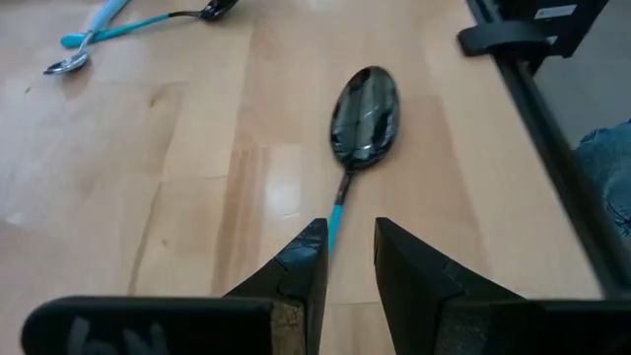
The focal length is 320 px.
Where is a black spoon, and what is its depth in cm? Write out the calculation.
Pixel: (364, 116)
Edge pixels: (329, 220), (384, 69)
Size in the image = sqrt((384 - 329)^2 + (220 - 69)^2) = 161 px
Physical size: about 9.6 cm
Depth = focal length * physical size / size in the image = 320 * 9.6 / 161 = 19.1 cm
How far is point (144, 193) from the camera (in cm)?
20.2
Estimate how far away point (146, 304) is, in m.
0.04
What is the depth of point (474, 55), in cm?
23.2
